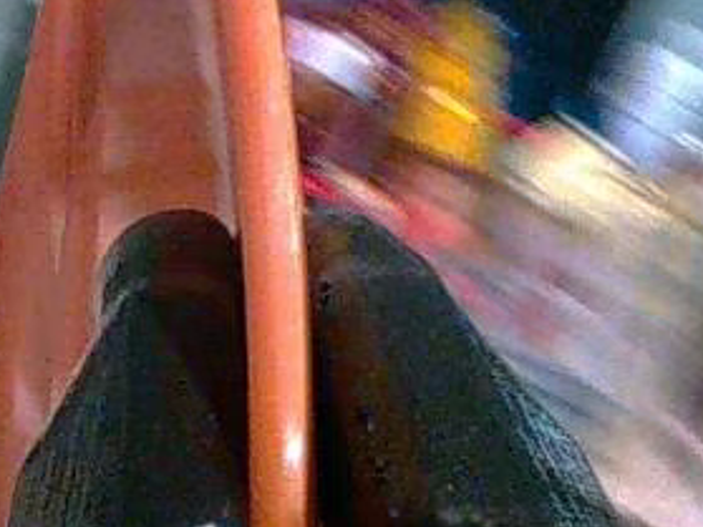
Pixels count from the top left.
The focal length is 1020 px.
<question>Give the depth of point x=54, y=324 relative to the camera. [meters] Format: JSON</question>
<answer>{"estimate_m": 0.181}</answer>
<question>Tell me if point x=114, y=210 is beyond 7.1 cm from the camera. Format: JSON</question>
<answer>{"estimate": true}</answer>
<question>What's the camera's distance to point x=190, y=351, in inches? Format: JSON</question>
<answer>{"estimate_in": 2.7}</answer>
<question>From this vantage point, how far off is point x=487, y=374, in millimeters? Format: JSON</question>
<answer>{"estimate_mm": 70}</answer>
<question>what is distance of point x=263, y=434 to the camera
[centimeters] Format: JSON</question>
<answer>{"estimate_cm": 6.6}</answer>
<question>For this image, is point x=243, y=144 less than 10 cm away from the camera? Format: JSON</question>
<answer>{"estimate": true}</answer>
